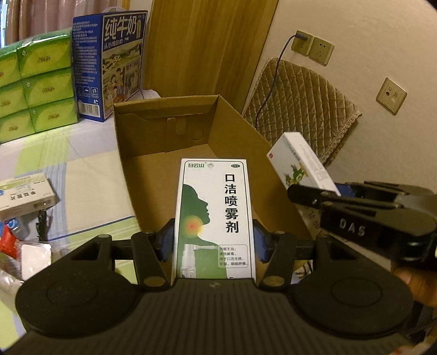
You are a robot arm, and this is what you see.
Q: Compute the depth difference, the spot at pixel (365, 67) minus the green spray carton at (214, 216). Use inches. Tell me briefly.
A: Around 12.6 inches deeper.
Q: Checking: how far is the open cardboard box at (164, 128) from the spot at pixel (146, 221) in inches? Tell me briefly.
A: Just about 7.1 inches.
Q: Is the spot at pixel (174, 103) less than 30 inches out from the lens?
A: yes
